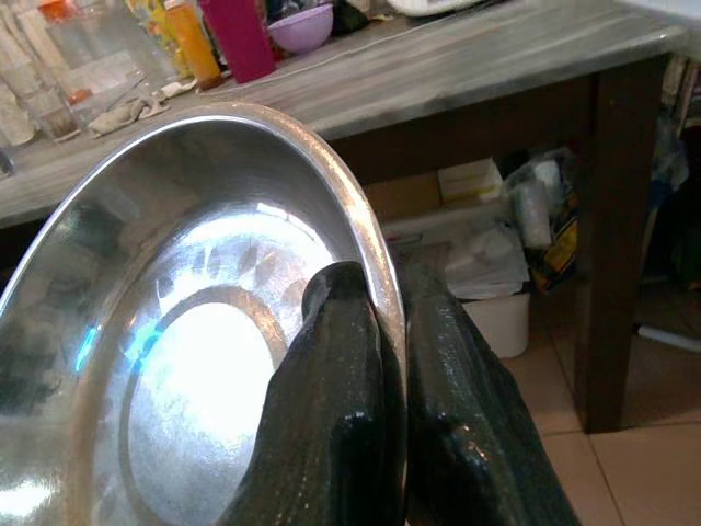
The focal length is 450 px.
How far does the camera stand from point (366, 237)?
0.280 ft

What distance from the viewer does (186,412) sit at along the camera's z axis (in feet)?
0.477

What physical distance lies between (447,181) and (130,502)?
0.963m

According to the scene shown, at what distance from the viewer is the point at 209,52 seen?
852 millimetres

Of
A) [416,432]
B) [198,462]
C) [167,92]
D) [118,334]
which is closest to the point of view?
[416,432]

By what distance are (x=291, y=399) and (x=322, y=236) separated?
7.6 centimetres

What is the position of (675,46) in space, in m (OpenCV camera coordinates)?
(0.296, -0.192, 0.408)

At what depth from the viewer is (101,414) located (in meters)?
0.163

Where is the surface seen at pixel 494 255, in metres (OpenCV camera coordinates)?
(0.286, -0.001, 0.892)

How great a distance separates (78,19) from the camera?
99.5 cm

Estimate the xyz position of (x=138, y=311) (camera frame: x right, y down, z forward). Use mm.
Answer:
(-82, 21, 171)

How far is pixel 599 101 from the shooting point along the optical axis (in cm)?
44.8

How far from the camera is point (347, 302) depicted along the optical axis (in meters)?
0.076

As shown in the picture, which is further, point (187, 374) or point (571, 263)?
point (571, 263)

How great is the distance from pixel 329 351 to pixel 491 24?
663 mm

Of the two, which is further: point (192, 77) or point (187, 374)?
point (192, 77)

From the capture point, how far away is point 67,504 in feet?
0.490

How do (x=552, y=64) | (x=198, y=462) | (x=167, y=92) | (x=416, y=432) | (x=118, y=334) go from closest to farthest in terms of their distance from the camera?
(x=416, y=432) < (x=198, y=462) < (x=118, y=334) < (x=552, y=64) < (x=167, y=92)

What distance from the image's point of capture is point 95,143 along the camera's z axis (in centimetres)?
77.1

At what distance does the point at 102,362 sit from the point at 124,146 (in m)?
0.082

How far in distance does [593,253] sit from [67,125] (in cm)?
96.8

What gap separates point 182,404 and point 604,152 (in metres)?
0.505
